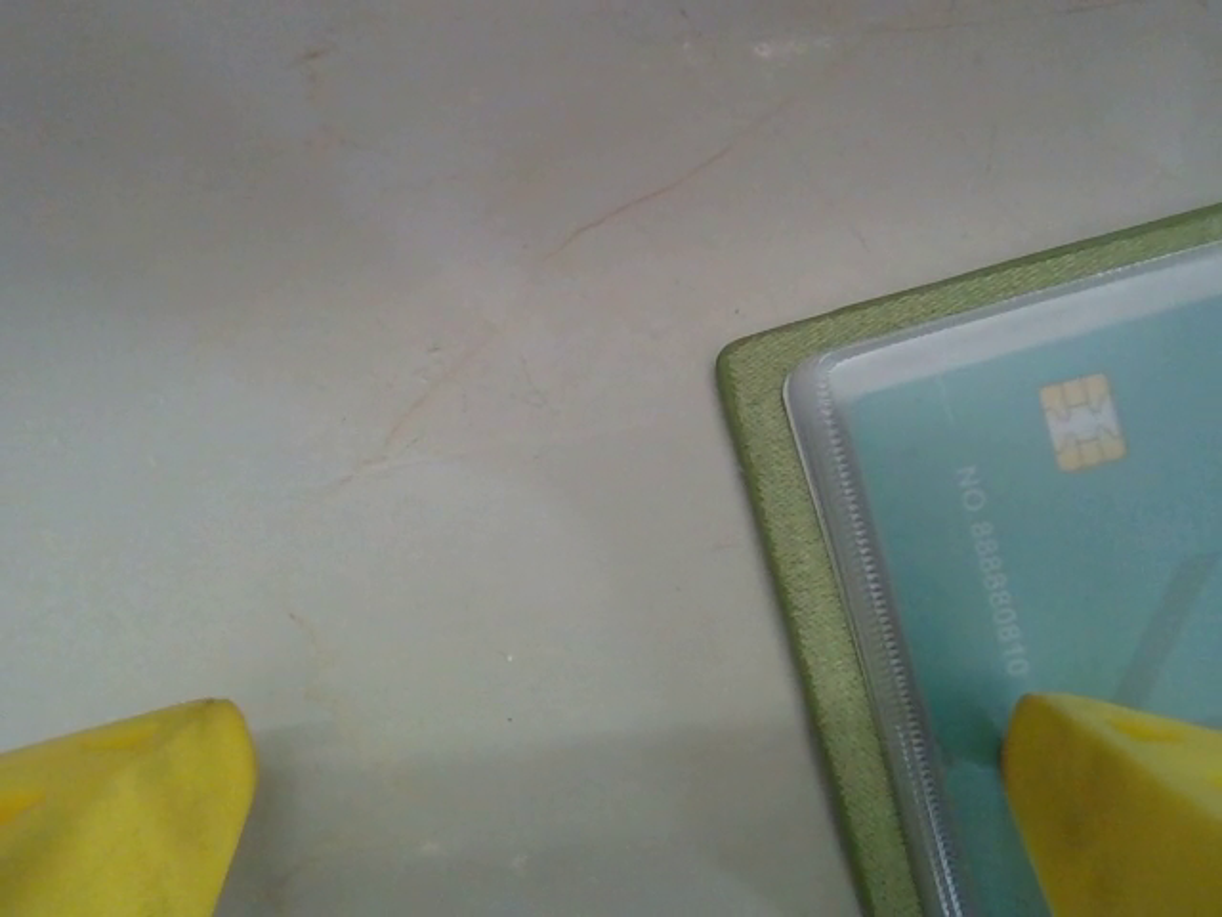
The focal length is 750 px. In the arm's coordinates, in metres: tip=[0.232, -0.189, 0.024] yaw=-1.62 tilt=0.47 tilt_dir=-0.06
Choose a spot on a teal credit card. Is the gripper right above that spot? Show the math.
Teal credit card: at (1041, 478)
Spot straight below the gripper: (623, 709)
Error right in the picture ~ 0.055 m
Error up in the picture ~ 0.031 m
Picture right, in the arm's axes = (cos(yaw), sin(yaw)) = (cos(-1.62), sin(-1.62)) = (-0.049, -0.999)
Picture up, in the arm's axes = (-sin(yaw), cos(yaw)) = (0.999, -0.049)
Move = error right * picture right + error up * picture up = 0.055 * (-0.049, -0.999) + 0.031 * (0.999, -0.049) = (0.028, -0.056) m
New position = tip + move = (0.232, -0.189) + (0.028, -0.056) = (0.260, -0.245) m
Distance to move = sqrt(0.028**2 + (-0.056)**2) = 0.063 m
Lined up (within 0.02 m)? 0.063 >= 0.02, so no
